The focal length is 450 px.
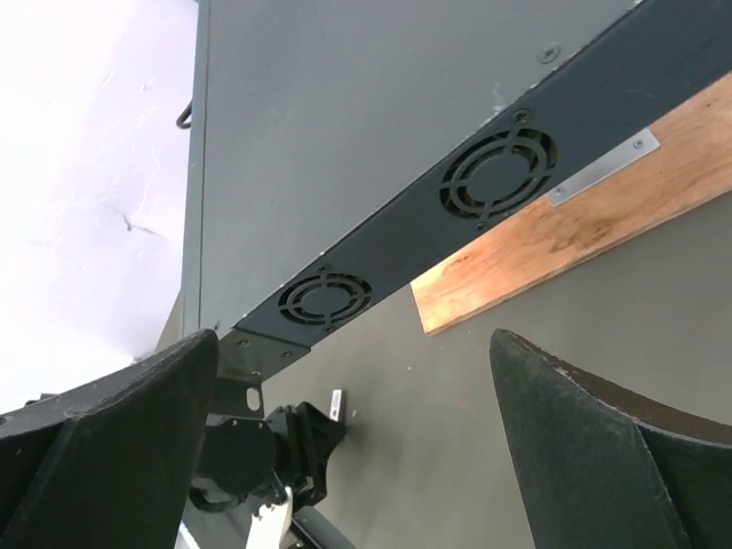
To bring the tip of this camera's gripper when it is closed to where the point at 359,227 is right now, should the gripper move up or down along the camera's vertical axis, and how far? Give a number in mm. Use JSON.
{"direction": "up", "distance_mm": 37}

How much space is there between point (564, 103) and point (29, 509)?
0.464ft

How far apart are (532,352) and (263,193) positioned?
5.26 inches

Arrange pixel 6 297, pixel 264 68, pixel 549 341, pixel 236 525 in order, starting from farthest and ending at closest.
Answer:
pixel 6 297
pixel 236 525
pixel 549 341
pixel 264 68

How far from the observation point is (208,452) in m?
0.304

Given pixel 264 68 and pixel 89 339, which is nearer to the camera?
pixel 264 68

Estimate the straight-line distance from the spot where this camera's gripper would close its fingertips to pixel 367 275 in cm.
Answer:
3.1

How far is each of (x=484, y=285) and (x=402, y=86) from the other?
0.329m

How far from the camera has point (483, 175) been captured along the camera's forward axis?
5.41 inches

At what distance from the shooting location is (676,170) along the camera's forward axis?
37.1 cm

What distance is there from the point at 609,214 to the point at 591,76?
0.323 m

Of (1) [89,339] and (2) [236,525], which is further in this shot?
(1) [89,339]

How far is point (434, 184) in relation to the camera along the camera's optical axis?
13.7 cm

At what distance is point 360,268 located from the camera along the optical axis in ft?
0.545

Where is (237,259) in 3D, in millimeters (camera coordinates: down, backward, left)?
(-8, -198, 57)

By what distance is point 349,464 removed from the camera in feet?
1.661

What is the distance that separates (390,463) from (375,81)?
0.410 metres

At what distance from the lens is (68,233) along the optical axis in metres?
0.821

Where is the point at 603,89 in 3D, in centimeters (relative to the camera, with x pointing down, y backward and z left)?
(-5.0, -11.8, -6.3)

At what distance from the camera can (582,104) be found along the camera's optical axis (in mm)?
121

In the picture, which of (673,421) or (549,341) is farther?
(549,341)

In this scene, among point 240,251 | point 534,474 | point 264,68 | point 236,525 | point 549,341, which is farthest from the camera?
point 236,525

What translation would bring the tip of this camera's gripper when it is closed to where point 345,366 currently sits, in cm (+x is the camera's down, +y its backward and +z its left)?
(8.9, -40.5, 2.1)

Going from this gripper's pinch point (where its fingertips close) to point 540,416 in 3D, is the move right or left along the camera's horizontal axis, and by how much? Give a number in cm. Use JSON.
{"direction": "right", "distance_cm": 4.6}

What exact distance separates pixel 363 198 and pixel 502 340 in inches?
2.51

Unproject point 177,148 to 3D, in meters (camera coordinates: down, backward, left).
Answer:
(-0.267, -0.915, 0.386)

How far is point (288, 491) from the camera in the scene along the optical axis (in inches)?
15.73
